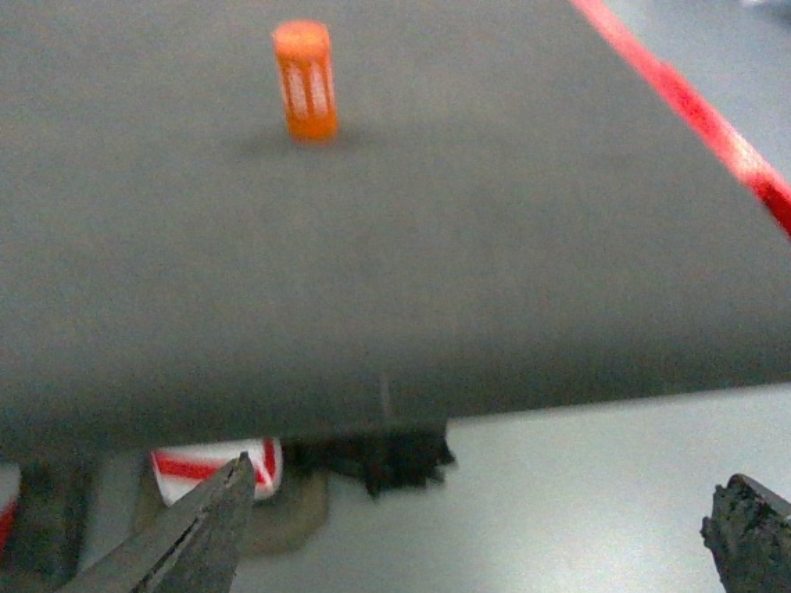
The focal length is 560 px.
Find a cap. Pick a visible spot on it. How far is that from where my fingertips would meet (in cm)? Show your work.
Where the fingertips would meet: pixel (456, 470), depth ≈ 10.1 cm
Cap: pixel (301, 39), depth ≈ 43.3 cm
Ahead = object depth − fingertip depth = 43.3 − 10.1 = 33.2 cm
Right of the fingertips ≈ -9.1 cm
Down from the fingertips ≈ -26.4 cm
Straight-line distance = √(ahead² + right² + down²) = √(33.2² + (-9.1)² + (-26.4)²) = 43.4 cm
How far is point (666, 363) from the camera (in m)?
0.367
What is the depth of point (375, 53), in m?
0.632
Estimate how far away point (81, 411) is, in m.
0.327
